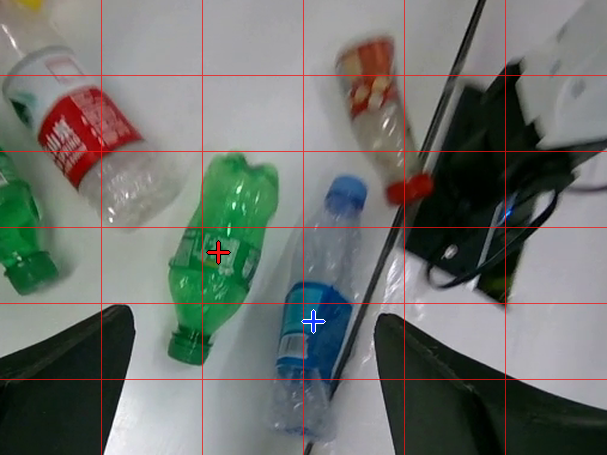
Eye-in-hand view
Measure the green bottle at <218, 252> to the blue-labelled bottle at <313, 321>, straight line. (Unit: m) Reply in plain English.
Straight-line distance, the green bottle at <218, 252> to the blue-labelled bottle at <313, 321>: 0.082 metres.
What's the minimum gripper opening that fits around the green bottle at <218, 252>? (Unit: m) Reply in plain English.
To fit around the green bottle at <218, 252>, the fingers should spread 0.060 metres.
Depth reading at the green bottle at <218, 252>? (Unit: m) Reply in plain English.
In this image, the depth of the green bottle at <218, 252> is roughly 0.331 metres.
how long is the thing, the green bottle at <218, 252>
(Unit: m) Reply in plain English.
The estimate for the length of the green bottle at <218, 252> is 0.154 metres.
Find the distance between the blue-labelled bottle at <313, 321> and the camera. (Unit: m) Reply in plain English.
The camera is separated from the blue-labelled bottle at <313, 321> by 0.325 metres.
